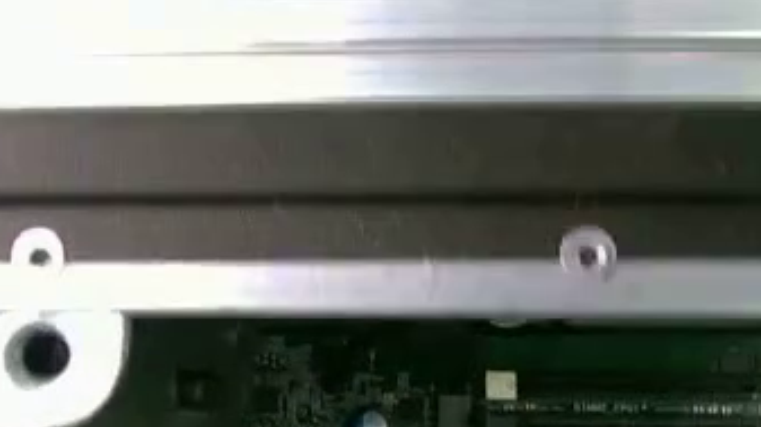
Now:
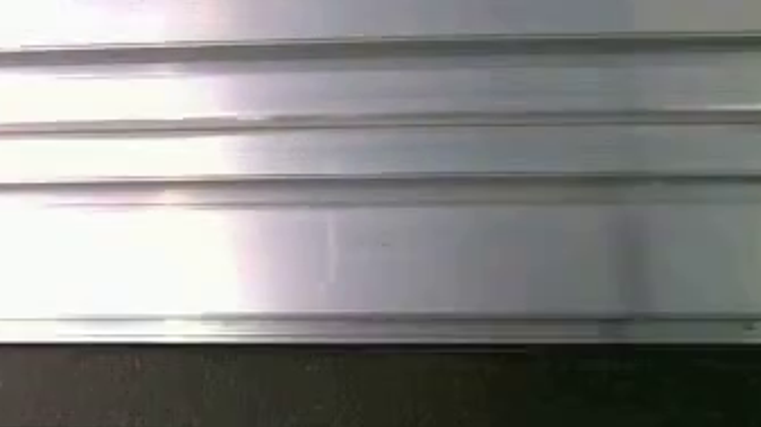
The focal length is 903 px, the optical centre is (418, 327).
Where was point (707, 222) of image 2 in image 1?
hidden
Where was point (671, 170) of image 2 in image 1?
[636, 97]
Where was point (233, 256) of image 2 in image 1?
hidden
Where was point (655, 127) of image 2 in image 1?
[621, 55]
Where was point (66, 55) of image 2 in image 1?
out of view
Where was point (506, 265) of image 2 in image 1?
hidden
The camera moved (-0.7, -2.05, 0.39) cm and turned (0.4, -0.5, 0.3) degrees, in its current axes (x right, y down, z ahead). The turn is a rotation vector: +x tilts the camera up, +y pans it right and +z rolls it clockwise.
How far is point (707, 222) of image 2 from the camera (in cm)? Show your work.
Match in image 1: hidden, so can't triangulate
Estimated depth: about 25.6 cm
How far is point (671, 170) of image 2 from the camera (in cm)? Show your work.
Match in image 1: (636, 97)
Lens distortion: small
Without the rotation = (636, 97) rotated by (-0.4, 0.5, -0.3) degrees = (643, 102)
Parallax in y = 102 - 170 = -68 px
Pixels from centre = 102 - 327 = -225 px
Depth = (focal length * move down - pixels from centre * move ahead) / parallax = (903 * (-2.05) - (-225) * 0.39) / (-68) = (-1851.15 - (-87.75)) / (-68) = -1763.4 / (-68) = 25.9 cm
